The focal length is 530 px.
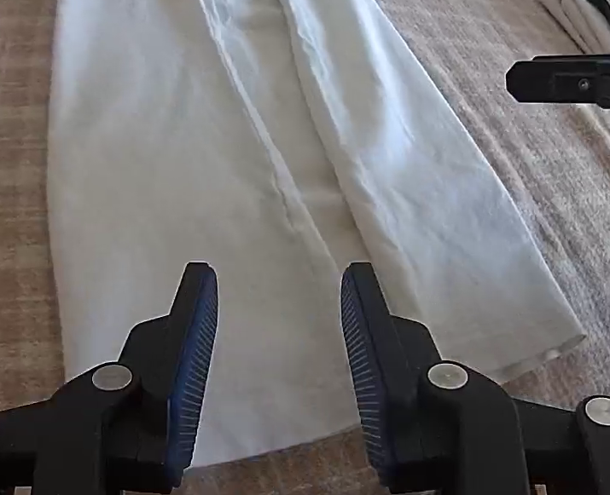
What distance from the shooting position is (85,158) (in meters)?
0.202

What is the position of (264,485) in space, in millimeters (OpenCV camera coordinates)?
(-12, 81, 163)

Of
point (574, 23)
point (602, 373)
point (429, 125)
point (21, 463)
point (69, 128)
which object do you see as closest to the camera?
point (21, 463)

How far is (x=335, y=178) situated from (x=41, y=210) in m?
0.132

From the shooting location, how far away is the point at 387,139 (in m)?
0.269

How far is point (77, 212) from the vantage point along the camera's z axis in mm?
187

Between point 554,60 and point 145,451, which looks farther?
point 554,60

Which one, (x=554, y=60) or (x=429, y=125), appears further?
(x=429, y=125)

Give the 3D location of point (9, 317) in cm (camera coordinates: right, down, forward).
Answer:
(-10.3, 2.9, 16.5)

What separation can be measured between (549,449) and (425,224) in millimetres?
177

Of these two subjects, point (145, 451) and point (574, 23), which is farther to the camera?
point (574, 23)

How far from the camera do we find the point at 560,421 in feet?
0.246

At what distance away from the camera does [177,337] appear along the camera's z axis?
90 mm

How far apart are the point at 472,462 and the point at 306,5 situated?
32.2 cm

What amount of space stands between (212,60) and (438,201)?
0.140 meters

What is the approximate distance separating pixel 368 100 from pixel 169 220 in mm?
142

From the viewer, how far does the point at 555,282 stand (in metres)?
0.242

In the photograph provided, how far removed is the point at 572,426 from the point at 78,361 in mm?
142

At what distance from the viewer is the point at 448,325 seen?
213 mm

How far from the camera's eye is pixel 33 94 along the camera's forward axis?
221mm

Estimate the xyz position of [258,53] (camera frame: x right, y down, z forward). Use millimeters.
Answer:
(-26, -109, 280)

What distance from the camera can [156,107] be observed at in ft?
0.761

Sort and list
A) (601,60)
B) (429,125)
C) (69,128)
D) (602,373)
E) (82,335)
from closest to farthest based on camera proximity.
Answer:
1. (82,335)
2. (601,60)
3. (69,128)
4. (602,373)
5. (429,125)
